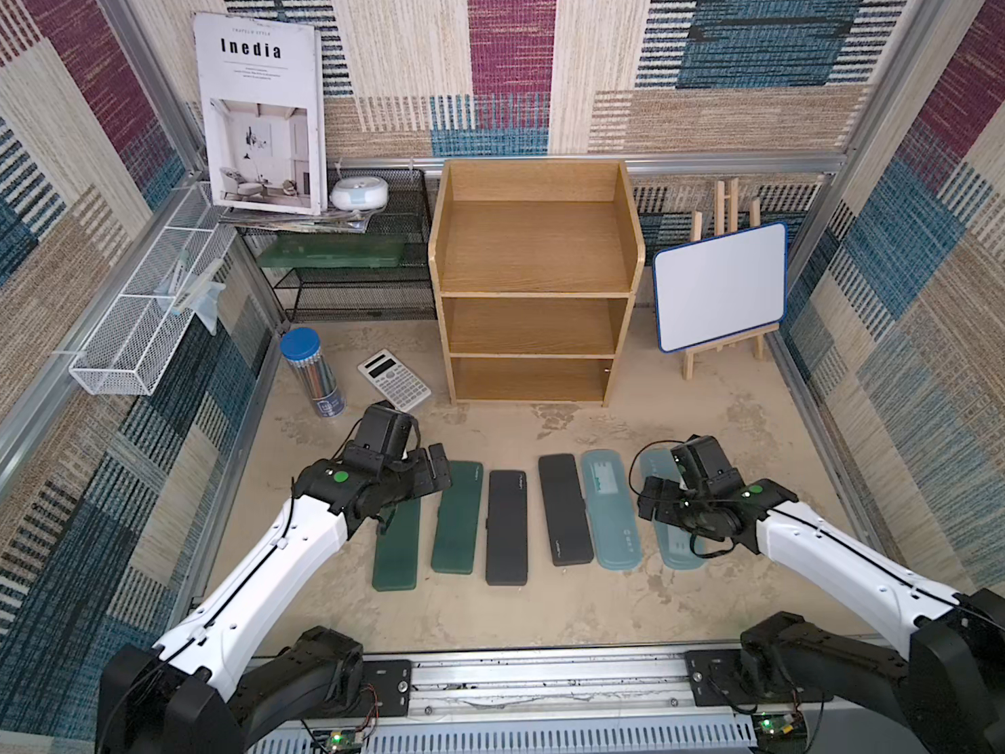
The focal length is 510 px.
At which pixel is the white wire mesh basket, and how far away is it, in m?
(129, 347), 0.720 m
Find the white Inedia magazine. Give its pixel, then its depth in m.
(262, 79), 0.772 m
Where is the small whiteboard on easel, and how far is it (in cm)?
(708, 290), 100.5 cm
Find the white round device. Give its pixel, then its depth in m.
(352, 193), 0.891 m
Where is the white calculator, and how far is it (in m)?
(382, 368), 1.122 m
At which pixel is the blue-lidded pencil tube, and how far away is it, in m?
(302, 345), 0.908 m
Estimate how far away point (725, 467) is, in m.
0.682
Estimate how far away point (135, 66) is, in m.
0.795
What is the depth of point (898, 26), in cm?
80.4
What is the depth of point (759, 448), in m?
1.003
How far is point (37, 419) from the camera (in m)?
0.600
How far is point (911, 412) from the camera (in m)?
0.850
